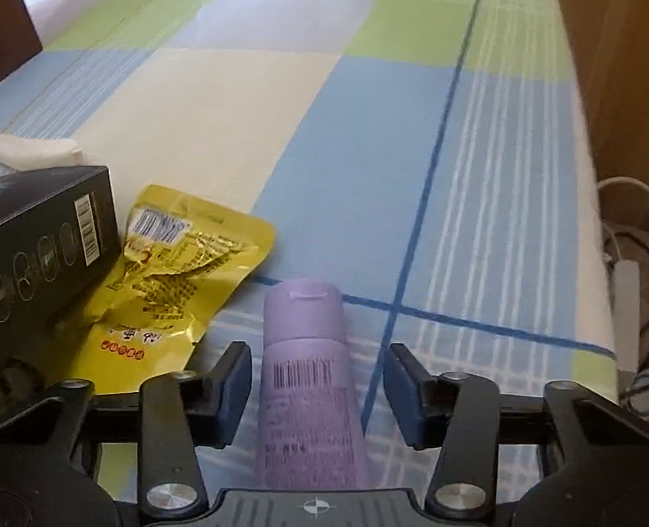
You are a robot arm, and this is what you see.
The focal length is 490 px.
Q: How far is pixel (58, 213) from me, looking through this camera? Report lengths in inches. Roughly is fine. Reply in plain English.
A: The depth of pixel (58, 213) is 7 inches.
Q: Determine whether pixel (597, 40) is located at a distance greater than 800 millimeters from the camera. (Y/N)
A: N
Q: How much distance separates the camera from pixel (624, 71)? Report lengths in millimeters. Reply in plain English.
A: The depth of pixel (624, 71) is 510 millimeters.
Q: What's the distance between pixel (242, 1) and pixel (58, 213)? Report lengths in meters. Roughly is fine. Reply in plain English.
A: The actual distance between pixel (242, 1) and pixel (58, 213) is close to 0.28 meters.
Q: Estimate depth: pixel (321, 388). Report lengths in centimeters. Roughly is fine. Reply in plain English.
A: From the lens, pixel (321, 388) is about 16 centimeters away.
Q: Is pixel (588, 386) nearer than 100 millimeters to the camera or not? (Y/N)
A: N
